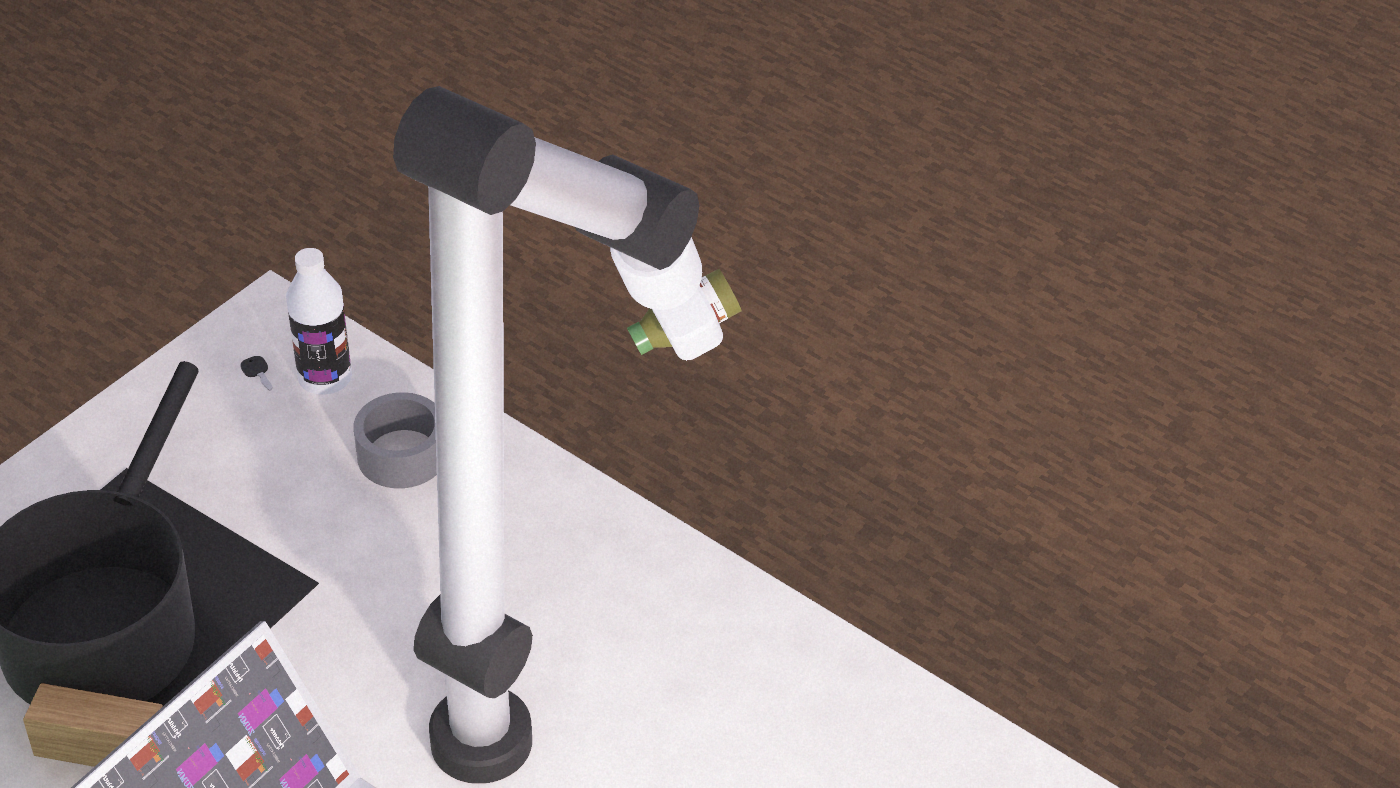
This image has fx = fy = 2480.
Operator: Estimate depth: the surface at (710,259). Roughly is fine.
Robot: 418 cm
Operator: In this image, which is closer: the block near (81,723) or the surface at (435,193)?
Robot: the surface at (435,193)
Operator: What distance is the pot near (99,583) from the camera at? Roughly is fine.
Robot: 254 cm
Operator: What's the 3D distance the bottle near (318,326) to the block near (81,723)? Roughly is fine.
Robot: 53 cm
Operator: Estimate how far from the lens the surface at (256,763) is. Roughly is fine.
Robot: 229 cm
Operator: What is the Euclidean distance between the surface at (215,774) and the surface at (710,259)? Roughly is fine.
Robot: 206 cm
